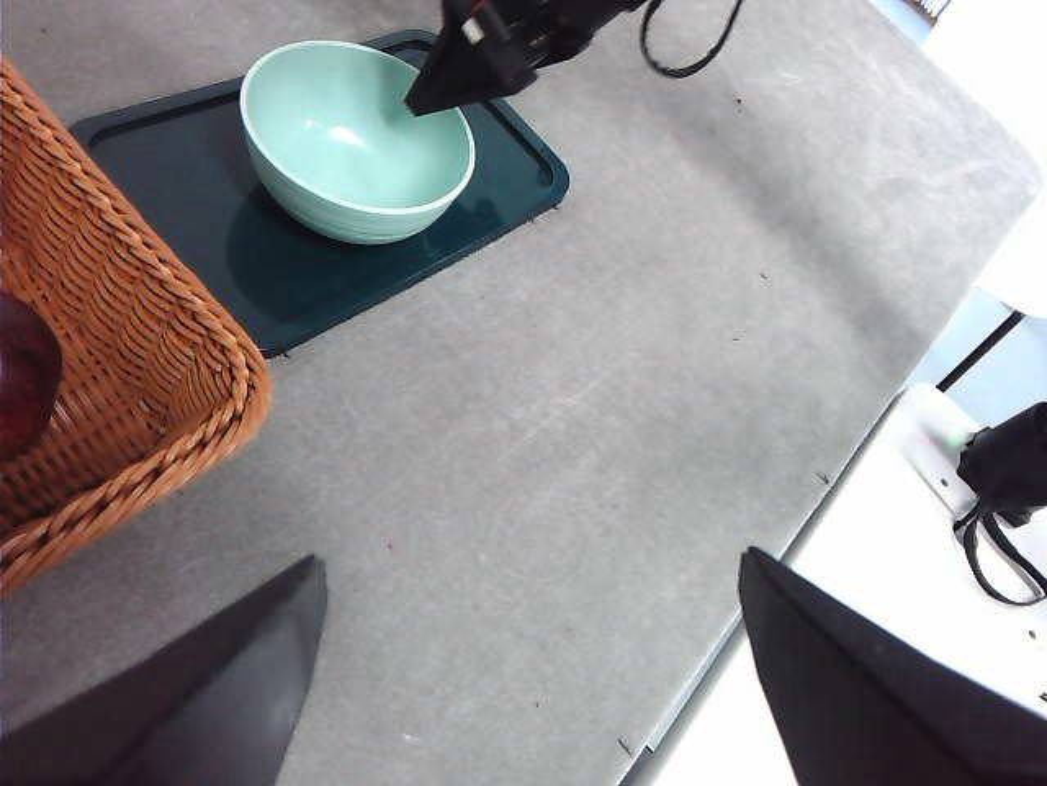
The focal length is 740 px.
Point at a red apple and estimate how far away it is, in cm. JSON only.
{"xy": [30, 352], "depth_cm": 26.4}
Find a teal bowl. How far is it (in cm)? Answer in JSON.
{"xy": [365, 171], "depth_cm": 44.7}
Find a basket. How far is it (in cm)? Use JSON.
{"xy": [166, 380], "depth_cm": 31.8}
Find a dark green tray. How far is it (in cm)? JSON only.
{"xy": [292, 282], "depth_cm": 39.4}
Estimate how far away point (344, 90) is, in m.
0.433
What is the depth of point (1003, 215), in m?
0.741
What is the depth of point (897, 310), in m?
0.593
